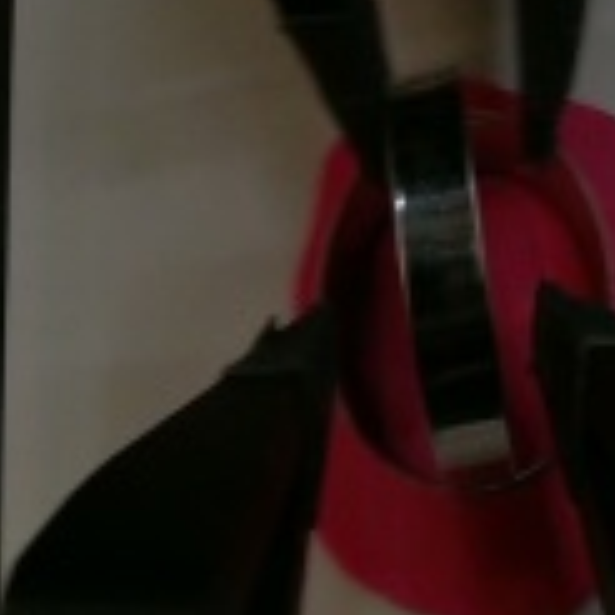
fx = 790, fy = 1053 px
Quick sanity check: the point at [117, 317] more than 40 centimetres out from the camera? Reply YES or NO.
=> NO
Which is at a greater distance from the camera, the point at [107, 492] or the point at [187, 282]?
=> point at [187, 282]
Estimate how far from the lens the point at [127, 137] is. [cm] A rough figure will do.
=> 20
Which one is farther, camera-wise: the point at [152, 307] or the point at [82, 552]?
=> point at [152, 307]
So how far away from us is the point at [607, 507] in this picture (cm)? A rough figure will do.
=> 12
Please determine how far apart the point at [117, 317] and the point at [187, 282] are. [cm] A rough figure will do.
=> 2
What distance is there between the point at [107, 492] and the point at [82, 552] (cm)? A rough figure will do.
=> 1
